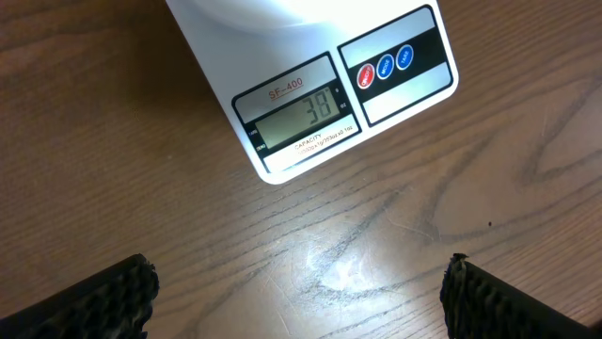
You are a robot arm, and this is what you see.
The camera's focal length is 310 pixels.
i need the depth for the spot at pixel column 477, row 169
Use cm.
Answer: 23.4
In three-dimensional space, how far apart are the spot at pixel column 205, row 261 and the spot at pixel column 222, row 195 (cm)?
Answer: 4.8
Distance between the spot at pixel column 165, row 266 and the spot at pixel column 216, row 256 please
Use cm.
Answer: 3.5
